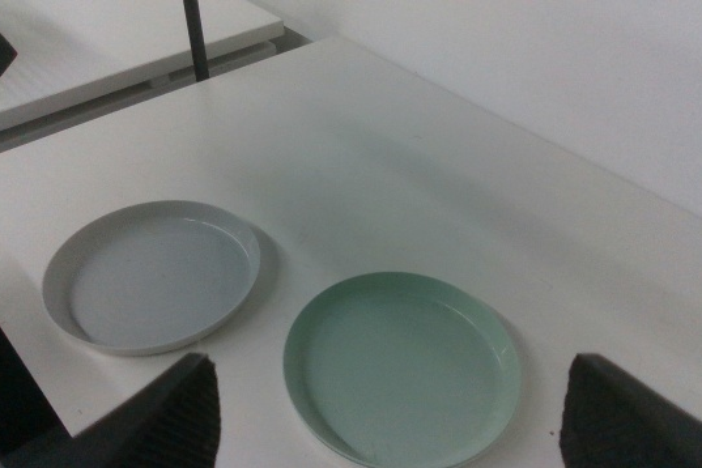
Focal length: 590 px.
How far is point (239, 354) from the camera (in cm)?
47.5
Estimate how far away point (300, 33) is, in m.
1.011
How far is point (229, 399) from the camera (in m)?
0.444
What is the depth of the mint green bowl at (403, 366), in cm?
44.9
